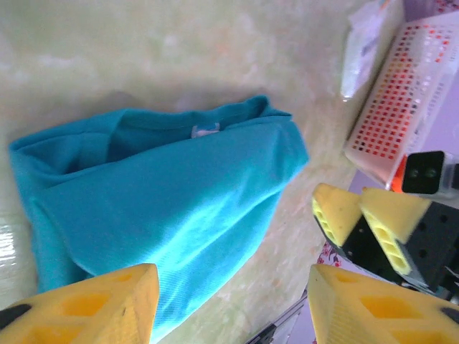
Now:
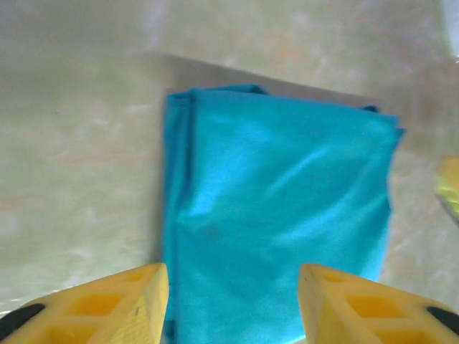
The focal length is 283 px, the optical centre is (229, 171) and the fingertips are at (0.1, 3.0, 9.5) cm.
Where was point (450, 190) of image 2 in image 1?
[320, 211]
